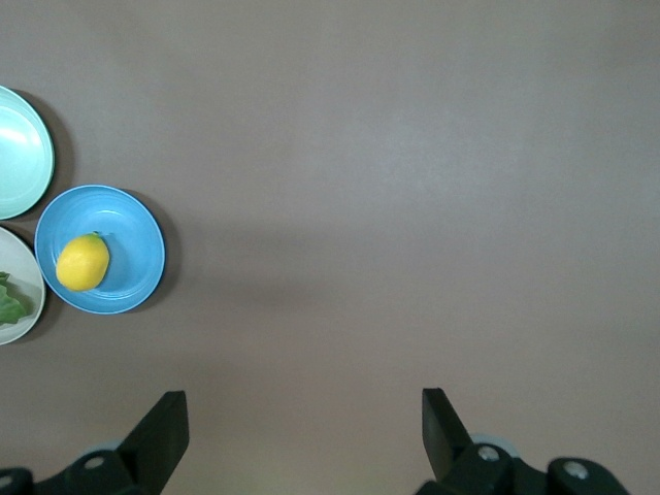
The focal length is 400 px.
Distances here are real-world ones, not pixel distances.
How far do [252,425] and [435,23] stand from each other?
68.1cm

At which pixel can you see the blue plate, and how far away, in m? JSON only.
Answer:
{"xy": [135, 241], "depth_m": 0.606}

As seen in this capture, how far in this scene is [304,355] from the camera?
639mm

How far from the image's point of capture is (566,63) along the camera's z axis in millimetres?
563

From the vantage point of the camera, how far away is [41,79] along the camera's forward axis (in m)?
0.583

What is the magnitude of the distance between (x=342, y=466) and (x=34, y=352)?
1.787ft

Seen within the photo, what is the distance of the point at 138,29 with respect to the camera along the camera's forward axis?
57.1cm

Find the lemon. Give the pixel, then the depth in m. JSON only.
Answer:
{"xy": [83, 261], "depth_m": 0.555}

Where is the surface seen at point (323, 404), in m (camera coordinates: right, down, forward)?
(-0.015, 0.255, 0.651)

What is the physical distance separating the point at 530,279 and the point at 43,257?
2.436ft

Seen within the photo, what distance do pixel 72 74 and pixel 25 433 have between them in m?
0.593

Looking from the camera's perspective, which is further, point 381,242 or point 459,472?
point 381,242

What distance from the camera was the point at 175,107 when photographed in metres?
0.587

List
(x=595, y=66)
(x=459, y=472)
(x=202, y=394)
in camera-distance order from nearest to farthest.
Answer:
(x=459, y=472)
(x=595, y=66)
(x=202, y=394)

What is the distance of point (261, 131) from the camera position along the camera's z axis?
1.931 ft

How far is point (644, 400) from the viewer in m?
0.637

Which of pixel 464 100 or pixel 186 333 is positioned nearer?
pixel 464 100

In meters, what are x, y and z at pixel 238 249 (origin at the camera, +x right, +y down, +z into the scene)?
(-0.145, 0.000, 0.616)

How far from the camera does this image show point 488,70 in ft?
1.862
